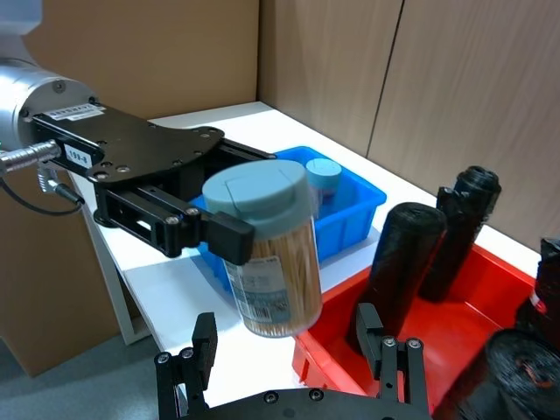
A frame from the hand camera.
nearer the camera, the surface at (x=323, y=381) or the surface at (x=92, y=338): the surface at (x=323, y=381)
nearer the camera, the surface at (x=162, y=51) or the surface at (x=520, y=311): the surface at (x=520, y=311)
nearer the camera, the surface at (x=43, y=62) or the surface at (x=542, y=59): the surface at (x=542, y=59)
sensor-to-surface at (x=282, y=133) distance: 76.7cm
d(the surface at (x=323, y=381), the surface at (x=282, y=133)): 57.9cm
